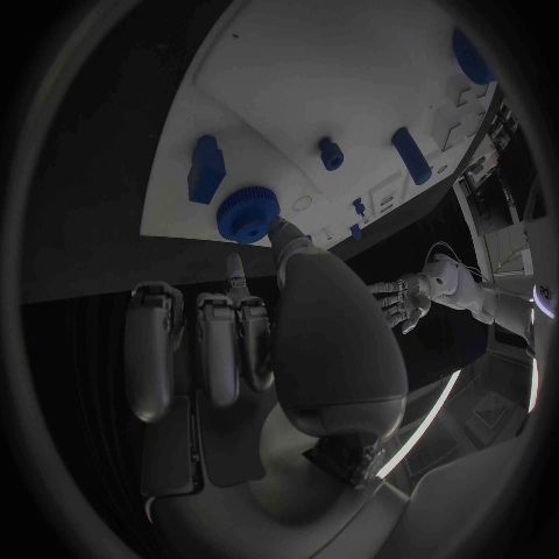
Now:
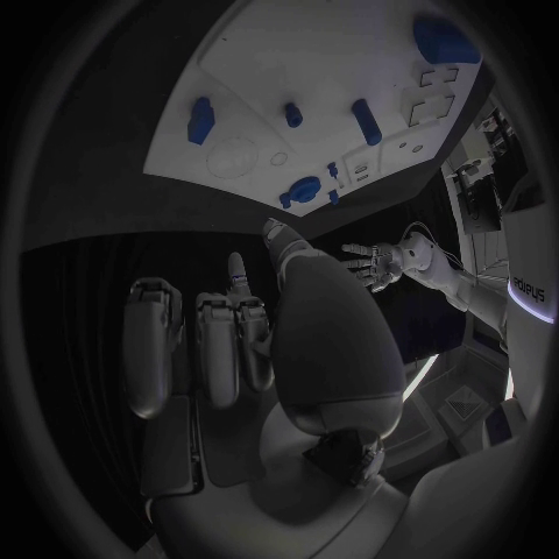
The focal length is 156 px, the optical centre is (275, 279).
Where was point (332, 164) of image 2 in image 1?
[358, 200]
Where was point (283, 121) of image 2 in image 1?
[317, 162]
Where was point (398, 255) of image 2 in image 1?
[425, 284]
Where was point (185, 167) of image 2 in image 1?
[192, 224]
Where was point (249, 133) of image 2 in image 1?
[269, 178]
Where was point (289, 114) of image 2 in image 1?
[326, 154]
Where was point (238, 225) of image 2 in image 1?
[254, 272]
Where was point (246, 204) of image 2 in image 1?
[263, 253]
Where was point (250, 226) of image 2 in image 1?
[268, 271]
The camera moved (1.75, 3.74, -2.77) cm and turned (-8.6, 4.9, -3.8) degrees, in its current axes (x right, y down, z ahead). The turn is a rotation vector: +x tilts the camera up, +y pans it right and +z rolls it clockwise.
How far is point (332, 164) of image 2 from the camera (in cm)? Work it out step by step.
In image 1: (358, 200)
Lens distortion: too large to triangulate
Depth ~ 21.8 cm
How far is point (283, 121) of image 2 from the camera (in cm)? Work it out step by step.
In image 1: (317, 162)
Lens distortion: too large to triangulate
Depth ~ 11.6 cm
